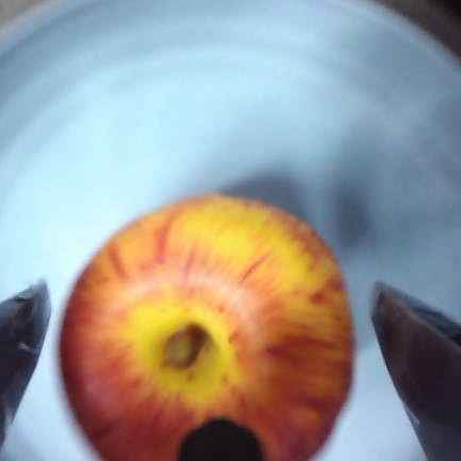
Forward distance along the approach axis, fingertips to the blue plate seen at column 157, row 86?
About 4.1 cm

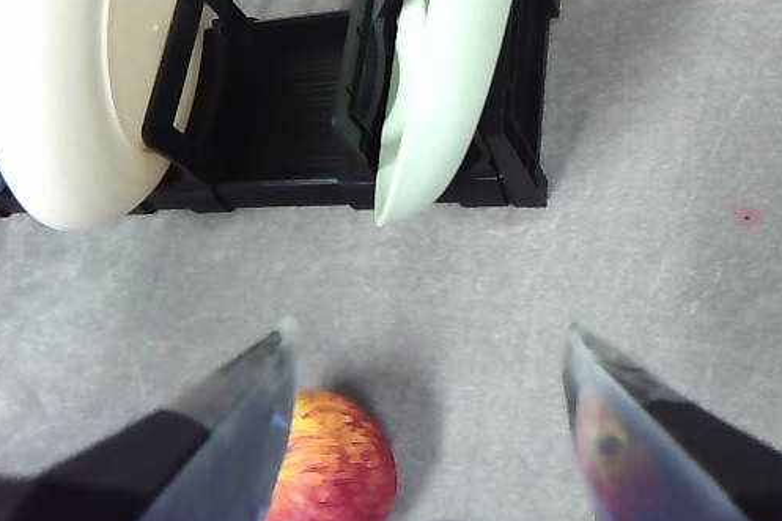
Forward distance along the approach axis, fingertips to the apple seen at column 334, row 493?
About 8.9 cm

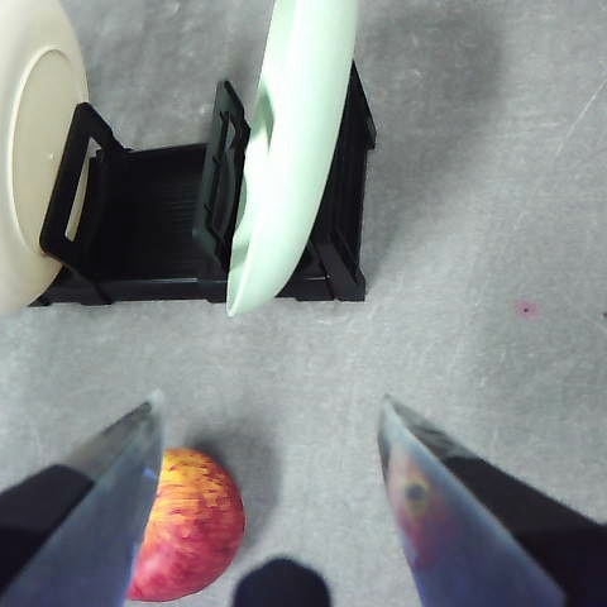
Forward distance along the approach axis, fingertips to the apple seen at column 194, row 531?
About 8.9 cm

